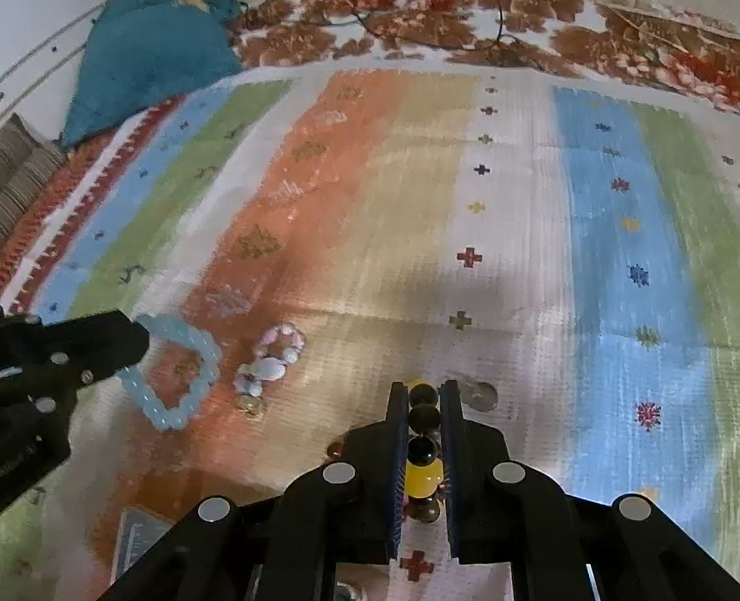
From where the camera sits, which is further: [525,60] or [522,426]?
[525,60]

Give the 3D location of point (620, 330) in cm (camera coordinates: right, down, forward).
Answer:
(18.0, 2.2, 25.2)

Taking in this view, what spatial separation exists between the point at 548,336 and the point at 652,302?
0.10 m

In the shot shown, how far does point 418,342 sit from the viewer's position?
11.08 inches

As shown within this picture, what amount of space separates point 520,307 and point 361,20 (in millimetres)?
671

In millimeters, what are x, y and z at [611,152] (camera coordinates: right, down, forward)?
(261, -167, 367)

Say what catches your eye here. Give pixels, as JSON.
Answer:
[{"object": "pink-and-white bracelet", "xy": [273, 361]}, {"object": "pale blue bracelet", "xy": [175, 374]}]

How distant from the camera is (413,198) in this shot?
1.197 feet

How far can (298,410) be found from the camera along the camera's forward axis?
0.877ft

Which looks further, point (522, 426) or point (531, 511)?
point (522, 426)

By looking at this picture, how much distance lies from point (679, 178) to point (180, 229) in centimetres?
54.8

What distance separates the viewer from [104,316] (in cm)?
14.9

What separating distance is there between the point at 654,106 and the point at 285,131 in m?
0.51

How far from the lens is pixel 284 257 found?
0.35 meters

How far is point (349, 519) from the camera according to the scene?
71mm

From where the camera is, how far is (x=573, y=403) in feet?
0.76

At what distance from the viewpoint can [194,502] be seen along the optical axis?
236mm
